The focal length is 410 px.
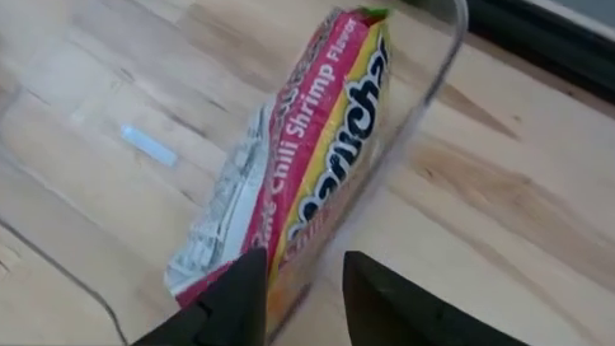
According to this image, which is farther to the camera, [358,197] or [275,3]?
[275,3]

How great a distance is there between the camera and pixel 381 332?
7.9cm

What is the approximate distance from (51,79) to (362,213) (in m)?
0.23

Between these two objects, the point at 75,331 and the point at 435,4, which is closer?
the point at 75,331

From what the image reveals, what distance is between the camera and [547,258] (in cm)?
23.1

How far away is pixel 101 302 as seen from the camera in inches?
8.85

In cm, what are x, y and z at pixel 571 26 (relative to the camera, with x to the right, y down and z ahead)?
(14.8, -8.2, 25.2)

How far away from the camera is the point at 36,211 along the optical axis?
0.24 m

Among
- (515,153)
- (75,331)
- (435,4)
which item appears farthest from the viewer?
(435,4)

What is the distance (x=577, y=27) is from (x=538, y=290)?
14.9 centimetres

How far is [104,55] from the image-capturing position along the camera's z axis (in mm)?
274

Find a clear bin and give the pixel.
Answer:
(421, 82)

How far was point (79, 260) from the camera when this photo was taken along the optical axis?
23.2 cm

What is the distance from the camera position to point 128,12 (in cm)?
28.4

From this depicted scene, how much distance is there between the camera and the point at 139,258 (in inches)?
9.13

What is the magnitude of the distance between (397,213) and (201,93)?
0.14 meters

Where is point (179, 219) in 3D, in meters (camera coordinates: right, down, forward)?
(-0.076, 0.028, 0.239)

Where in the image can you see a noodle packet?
[300, 176]

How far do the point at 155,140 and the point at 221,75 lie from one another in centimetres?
6.0
